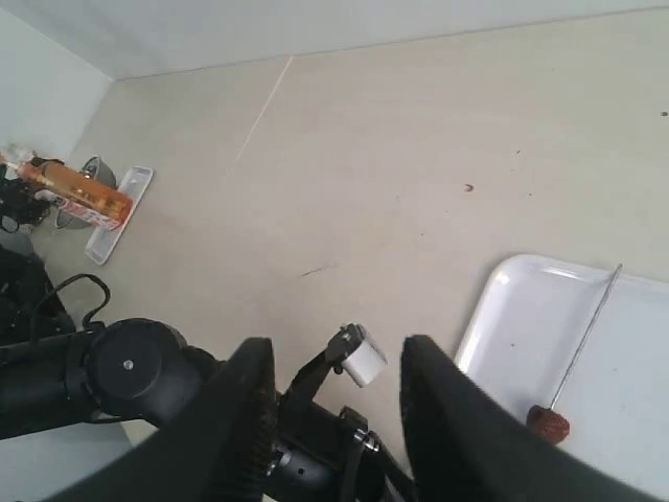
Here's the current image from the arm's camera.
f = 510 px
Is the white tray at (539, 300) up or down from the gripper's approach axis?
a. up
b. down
b. down
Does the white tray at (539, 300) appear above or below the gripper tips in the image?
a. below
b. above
b. above
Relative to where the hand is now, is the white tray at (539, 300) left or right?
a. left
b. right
b. right
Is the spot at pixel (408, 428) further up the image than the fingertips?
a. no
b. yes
a. no
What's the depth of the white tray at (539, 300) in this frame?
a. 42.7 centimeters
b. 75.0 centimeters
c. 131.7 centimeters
a. 42.7 centimeters
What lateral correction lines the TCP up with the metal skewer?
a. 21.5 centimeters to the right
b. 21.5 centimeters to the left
a. 21.5 centimeters to the right
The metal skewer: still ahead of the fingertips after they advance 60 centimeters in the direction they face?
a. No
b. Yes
a. No
